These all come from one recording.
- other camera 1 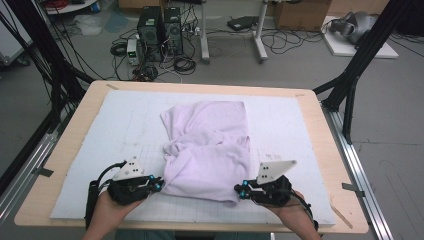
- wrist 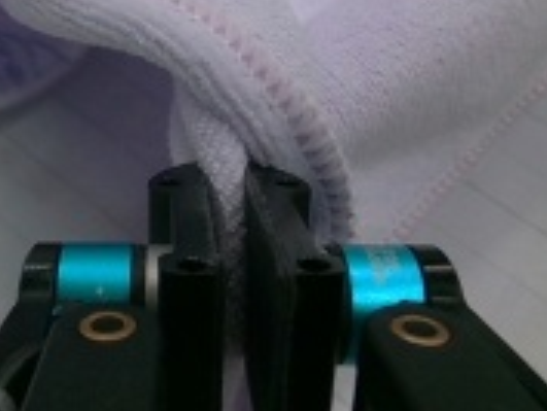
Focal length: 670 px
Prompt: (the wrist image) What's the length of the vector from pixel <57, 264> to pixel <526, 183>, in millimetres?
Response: about 168 millimeters

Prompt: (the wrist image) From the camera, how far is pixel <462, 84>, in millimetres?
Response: about 137 millimeters

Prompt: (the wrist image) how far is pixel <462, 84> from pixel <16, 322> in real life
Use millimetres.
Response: about 97 millimeters

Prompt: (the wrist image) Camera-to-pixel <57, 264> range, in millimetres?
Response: about 82 millimeters

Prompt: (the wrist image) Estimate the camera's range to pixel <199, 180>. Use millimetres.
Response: about 101 millimeters

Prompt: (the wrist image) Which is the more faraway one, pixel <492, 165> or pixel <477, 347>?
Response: pixel <492, 165>

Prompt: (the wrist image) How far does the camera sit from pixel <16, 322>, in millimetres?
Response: about 75 millimeters

